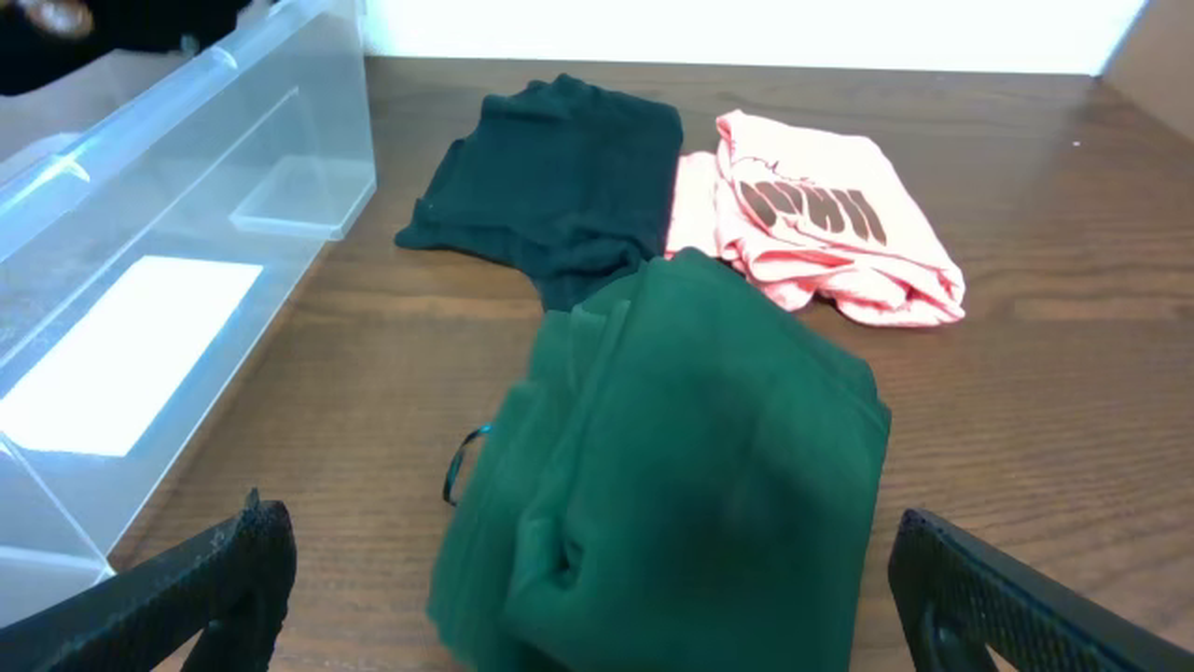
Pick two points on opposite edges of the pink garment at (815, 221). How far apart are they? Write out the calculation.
True span ≈ 15.5 cm
Opposite edges: (675, 192), (940, 247)
Span in pixels = √((940 − 675)² + (247 − 192)²) = 271 px
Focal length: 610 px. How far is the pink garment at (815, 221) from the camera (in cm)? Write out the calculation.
Depth = focal length × true span ÷ span in pixels = 610 × 15.5 ÷ 271 = 34.9 cm
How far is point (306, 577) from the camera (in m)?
0.222
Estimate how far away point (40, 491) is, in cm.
18.6
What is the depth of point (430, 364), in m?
0.296
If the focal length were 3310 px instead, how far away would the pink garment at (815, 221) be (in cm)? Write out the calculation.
Depth = focal length × true span ÷ span in pixels = 3310 × 15.5 ÷ 271 = 189.3 cm
